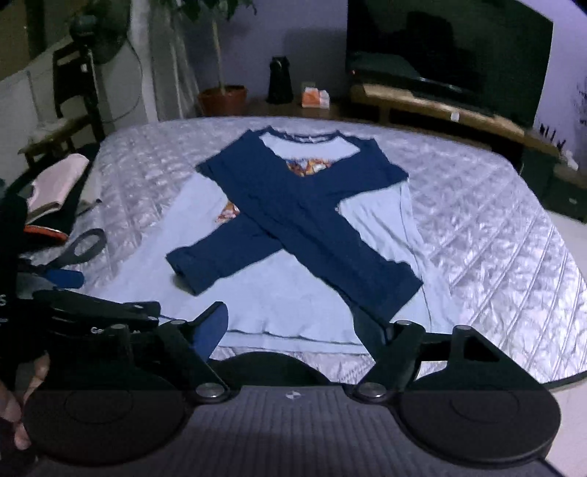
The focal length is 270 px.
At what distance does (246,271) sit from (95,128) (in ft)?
4.41

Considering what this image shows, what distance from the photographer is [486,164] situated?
0.54 metres

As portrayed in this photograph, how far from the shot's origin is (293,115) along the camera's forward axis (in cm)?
101.6

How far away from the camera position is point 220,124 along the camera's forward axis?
2.043ft

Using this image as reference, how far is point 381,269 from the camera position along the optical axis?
0.31m

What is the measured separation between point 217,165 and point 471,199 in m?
0.48

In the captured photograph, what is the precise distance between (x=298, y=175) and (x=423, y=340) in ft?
1.33

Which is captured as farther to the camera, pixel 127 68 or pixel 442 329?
pixel 127 68

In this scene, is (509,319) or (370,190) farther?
(370,190)

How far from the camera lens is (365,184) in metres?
0.44

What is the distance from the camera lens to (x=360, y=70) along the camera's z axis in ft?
3.06

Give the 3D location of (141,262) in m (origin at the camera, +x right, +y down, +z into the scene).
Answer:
(-0.200, 0.020, 0.318)

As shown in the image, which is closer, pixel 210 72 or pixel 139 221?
pixel 139 221

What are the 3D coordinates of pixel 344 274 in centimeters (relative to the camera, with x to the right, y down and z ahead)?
(5.7, 3.0, 30.5)

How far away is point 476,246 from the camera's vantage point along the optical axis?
1.117 ft

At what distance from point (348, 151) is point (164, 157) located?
1.265 ft

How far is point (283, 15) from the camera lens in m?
0.98

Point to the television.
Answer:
(447,55)
